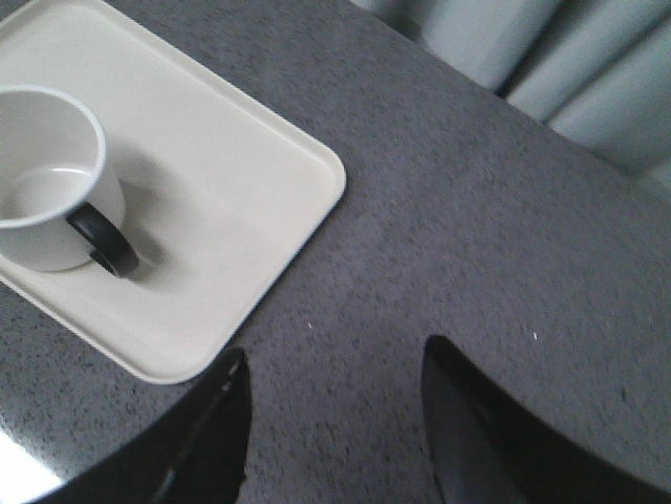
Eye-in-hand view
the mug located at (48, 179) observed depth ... 38 centimeters
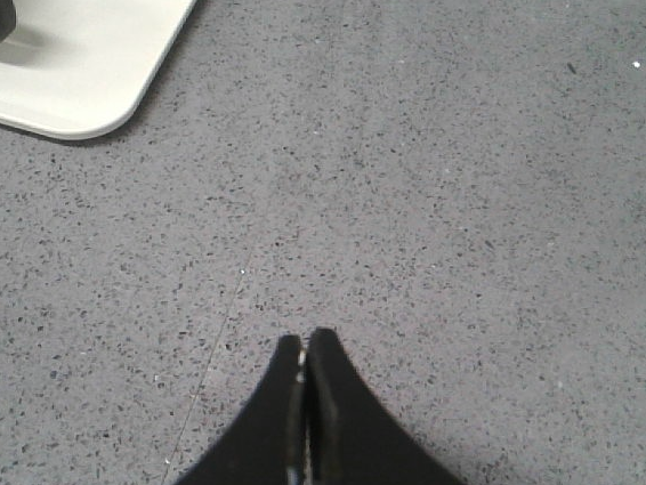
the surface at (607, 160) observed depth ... 36 centimeters
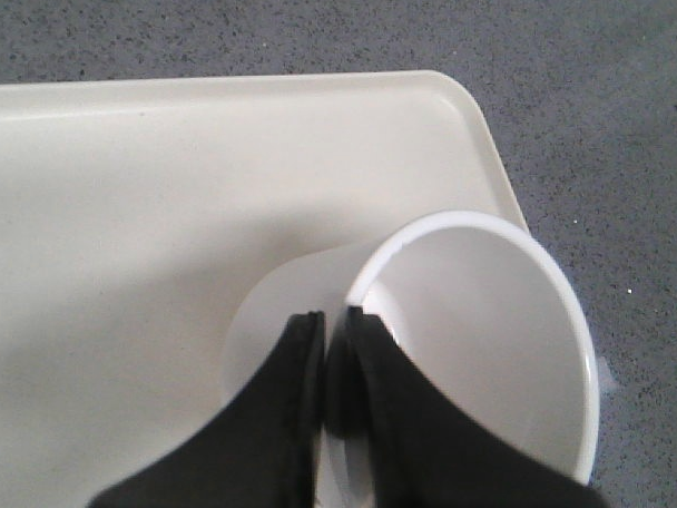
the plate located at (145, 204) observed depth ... 23 centimeters
